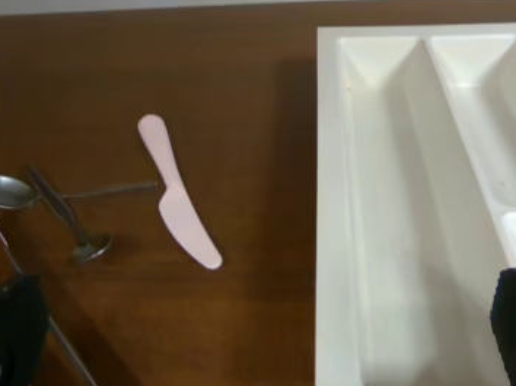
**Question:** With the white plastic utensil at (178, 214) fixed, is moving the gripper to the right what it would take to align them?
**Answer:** No

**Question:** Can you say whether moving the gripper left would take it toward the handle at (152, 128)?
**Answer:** Yes

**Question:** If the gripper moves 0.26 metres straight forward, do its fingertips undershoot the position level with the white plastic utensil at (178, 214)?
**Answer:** No

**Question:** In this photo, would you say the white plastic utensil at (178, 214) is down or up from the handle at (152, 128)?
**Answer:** Down

